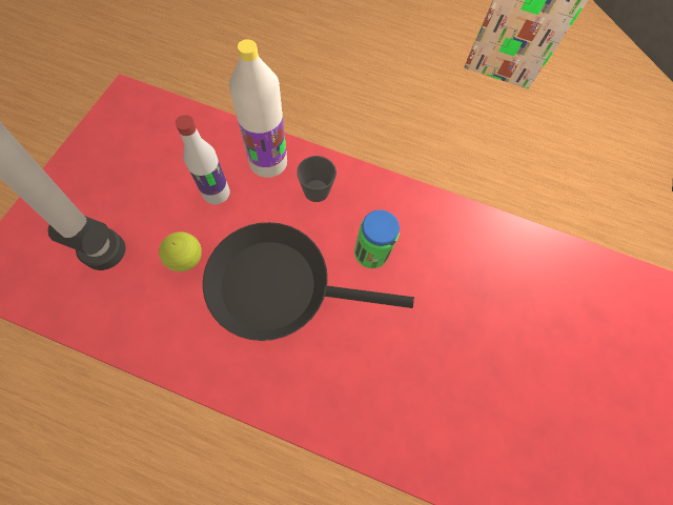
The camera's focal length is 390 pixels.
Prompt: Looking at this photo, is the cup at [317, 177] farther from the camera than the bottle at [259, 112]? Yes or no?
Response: Yes.

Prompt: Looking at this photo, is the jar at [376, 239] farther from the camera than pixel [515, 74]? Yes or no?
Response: No.

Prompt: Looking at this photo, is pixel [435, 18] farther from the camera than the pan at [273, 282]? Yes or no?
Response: Yes.

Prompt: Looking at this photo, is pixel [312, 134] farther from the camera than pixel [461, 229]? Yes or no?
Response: Yes.

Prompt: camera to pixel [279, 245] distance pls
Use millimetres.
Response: 829

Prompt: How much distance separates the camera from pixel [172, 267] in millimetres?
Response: 754

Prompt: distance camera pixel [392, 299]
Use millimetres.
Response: 733

